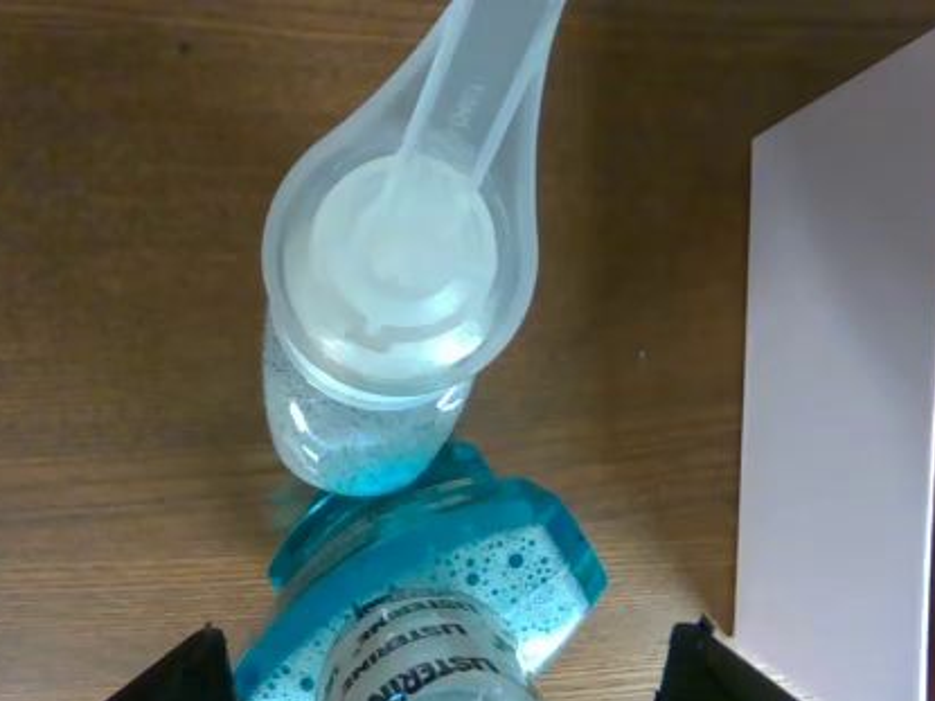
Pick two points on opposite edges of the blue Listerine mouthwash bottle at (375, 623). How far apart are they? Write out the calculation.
Physical size ~ 5.0 cm
Opposite edges: (277, 608), (558, 652)
Size in pixels = sqrt((558 - 277)**2 + (652 - 608)**2) = 284 px
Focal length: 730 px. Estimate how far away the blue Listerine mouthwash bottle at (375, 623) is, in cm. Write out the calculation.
Depth = focal length * physical size / size in pixels = 730 * 5.0 / 284 = 12.9 cm
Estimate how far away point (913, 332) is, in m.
0.186
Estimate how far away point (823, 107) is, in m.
0.227
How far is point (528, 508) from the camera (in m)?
0.131
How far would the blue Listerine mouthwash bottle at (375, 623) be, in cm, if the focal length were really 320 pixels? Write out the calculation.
Depth = focal length * physical size / size in pixels = 320 * 5.0 / 284 = 5.6 cm
